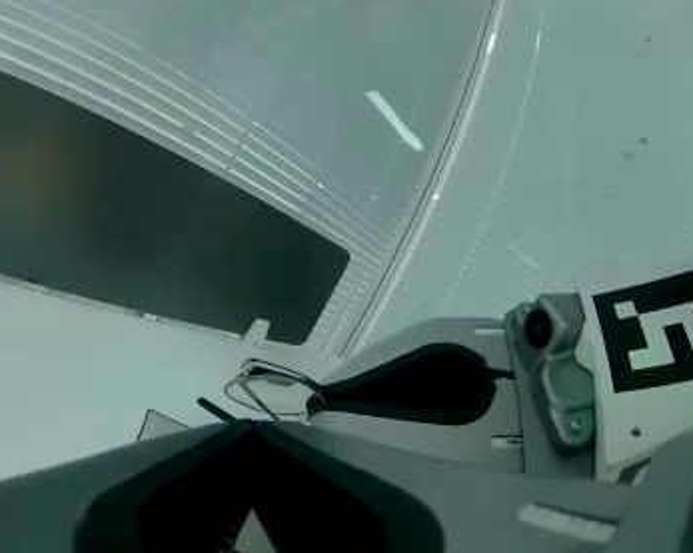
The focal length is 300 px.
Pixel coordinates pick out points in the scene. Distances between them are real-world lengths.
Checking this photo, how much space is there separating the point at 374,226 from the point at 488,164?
36.0 cm

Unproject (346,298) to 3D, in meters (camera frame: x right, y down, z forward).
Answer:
(0.001, 0.056, 0.782)

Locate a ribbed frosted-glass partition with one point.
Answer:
[210,70]

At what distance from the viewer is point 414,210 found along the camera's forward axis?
0.845 m

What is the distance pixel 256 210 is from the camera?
1.630 feet

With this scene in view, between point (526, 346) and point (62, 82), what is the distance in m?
0.517

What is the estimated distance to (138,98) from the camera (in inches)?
12.15

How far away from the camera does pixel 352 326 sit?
82.6 cm

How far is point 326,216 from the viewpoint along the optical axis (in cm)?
64.3

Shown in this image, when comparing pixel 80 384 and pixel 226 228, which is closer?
pixel 80 384

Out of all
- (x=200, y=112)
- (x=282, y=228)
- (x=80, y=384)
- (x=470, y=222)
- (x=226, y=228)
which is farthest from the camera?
(x=470, y=222)

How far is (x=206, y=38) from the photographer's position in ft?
1.129

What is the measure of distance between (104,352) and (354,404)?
0.307 m

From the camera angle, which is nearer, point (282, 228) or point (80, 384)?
point (80, 384)

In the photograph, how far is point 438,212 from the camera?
837 mm

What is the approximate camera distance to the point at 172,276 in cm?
42.3

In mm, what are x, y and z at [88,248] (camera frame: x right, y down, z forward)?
(-347, -41, 313)

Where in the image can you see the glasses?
[262, 386]

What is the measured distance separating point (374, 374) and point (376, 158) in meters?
0.620
